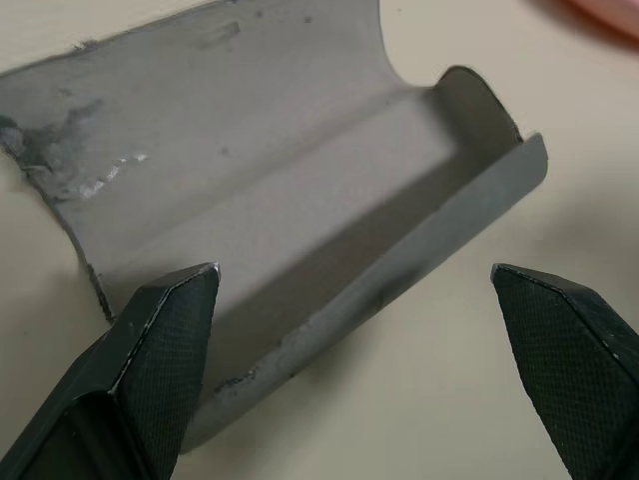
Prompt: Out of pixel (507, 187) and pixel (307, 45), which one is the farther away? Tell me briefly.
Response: It's pixel (307, 45).

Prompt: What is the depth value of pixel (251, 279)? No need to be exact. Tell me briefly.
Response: Its depth is about 14 centimeters.

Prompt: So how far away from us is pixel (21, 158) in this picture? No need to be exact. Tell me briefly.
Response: 14 centimeters.

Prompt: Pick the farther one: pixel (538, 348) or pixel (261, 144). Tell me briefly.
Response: It would be pixel (261, 144).

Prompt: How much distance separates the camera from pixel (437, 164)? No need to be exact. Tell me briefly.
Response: It's about 17 centimeters away.

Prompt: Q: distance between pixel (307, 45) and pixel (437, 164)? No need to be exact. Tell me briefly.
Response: Close to 8 centimeters.

